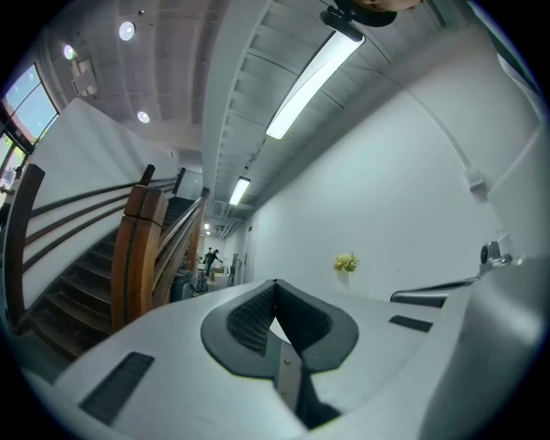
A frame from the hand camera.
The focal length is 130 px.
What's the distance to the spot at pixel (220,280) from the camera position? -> approx. 4.14 meters
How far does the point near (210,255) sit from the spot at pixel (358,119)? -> approx. 4.78 meters
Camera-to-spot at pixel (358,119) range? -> approx. 0.90 meters
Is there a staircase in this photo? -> Yes, there is a staircase on the left side.
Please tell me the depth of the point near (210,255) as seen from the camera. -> approx. 4.00 meters
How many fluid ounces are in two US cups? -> 16 fluid ounces
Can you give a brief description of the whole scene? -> A wide fisheye view shows an indoor space with white walls and a high ceiling with bright lights. A dark staircase with wooden posts and railings rises on the left, and a small yellow-green plant stands near the wall on the right. A pale gripper with dark, textured fingers fills the foreground.
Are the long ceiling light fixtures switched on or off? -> Switched on
